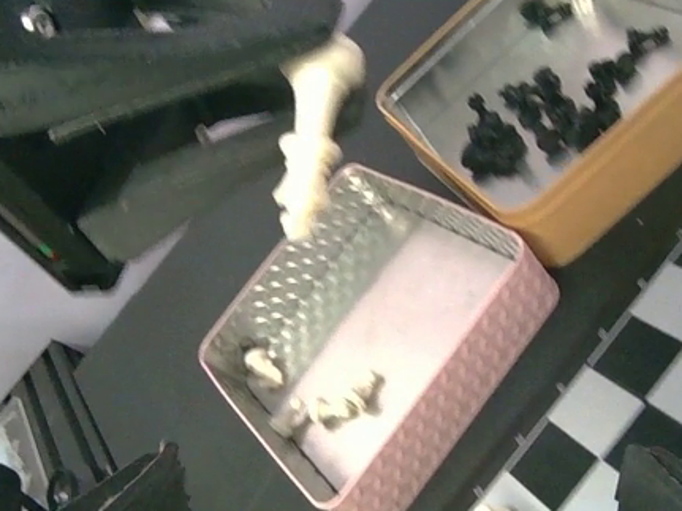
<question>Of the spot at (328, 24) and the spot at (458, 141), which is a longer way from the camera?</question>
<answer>spot at (458, 141)</answer>
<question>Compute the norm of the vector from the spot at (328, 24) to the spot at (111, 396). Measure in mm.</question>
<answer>496</answer>
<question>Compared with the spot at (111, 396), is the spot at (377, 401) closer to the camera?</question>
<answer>Yes.</answer>
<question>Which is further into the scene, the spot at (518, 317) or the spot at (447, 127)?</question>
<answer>spot at (447, 127)</answer>
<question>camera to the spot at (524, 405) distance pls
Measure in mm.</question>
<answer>311</answer>
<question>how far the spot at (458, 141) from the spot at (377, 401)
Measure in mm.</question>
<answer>197</answer>
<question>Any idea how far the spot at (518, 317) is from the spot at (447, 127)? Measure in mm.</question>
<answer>195</answer>
